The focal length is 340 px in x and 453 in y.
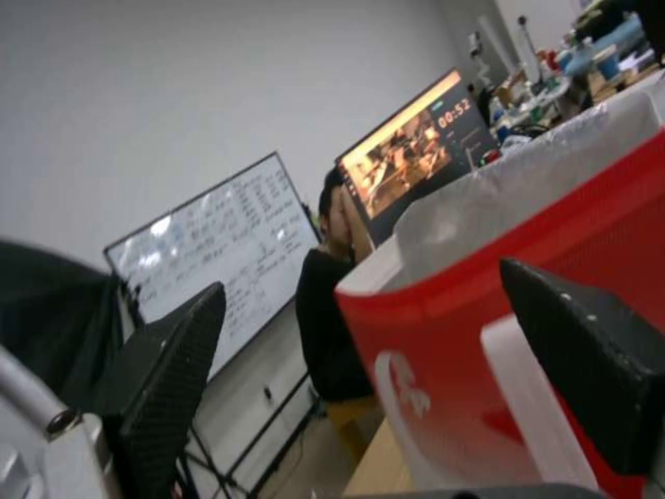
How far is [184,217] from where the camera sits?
2.378 metres

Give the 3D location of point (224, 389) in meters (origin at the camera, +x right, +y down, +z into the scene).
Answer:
(-0.776, 0.736, 2.430)

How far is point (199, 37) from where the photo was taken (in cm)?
288.1

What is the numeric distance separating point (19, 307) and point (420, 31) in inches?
210.87

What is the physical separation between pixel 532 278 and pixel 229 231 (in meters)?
2.581

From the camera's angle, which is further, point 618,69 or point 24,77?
point 24,77

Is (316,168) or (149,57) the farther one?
(316,168)

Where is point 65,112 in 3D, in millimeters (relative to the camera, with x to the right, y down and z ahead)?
(-1733, -685, 2178)

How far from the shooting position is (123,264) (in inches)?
82.51

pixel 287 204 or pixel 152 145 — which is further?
pixel 287 204

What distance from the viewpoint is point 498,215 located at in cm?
43.4

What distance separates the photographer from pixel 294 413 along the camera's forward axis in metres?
2.718

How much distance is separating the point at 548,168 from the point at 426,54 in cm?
514.4

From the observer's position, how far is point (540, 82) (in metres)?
2.328

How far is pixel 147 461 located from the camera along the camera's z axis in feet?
0.248

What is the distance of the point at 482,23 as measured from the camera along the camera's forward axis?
4.867 metres

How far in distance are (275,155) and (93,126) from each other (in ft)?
4.312

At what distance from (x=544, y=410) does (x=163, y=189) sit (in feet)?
8.561

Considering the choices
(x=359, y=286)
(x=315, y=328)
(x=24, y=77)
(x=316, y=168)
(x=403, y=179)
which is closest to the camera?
(x=359, y=286)

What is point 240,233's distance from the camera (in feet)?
8.481

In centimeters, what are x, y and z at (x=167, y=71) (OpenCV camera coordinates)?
(-129.1, -107.5, 264.6)

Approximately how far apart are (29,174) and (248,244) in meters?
1.343

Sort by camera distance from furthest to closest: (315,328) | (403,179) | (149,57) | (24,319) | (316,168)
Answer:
(316,168), (149,57), (315,328), (403,179), (24,319)
